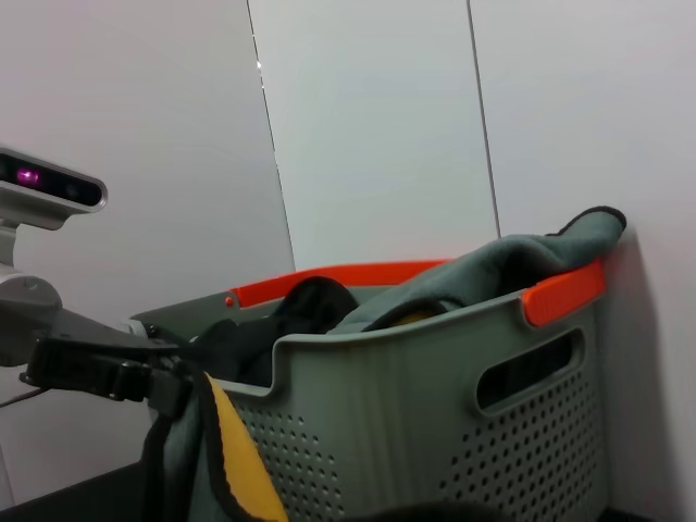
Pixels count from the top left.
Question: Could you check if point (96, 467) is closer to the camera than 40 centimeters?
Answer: no

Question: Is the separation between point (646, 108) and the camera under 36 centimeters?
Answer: no

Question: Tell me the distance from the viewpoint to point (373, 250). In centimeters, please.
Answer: ~75.7 centimeters

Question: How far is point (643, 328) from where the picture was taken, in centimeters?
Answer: ~48.2 centimeters

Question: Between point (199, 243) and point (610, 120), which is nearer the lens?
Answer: point (610, 120)

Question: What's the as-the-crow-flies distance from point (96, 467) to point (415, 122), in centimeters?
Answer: ~53.0 centimeters

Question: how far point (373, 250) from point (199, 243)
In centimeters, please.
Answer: ~23.4 centimeters

